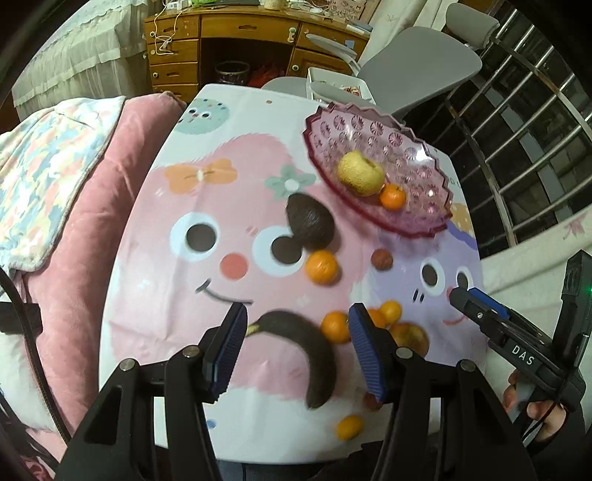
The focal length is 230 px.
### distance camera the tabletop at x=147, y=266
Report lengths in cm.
around 24cm

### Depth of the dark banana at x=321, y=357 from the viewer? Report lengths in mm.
around 232mm

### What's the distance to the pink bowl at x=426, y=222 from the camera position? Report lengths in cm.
around 31cm

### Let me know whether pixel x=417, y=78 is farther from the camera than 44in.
no

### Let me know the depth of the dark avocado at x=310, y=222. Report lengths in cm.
around 26cm

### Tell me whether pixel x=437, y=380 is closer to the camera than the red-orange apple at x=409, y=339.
yes

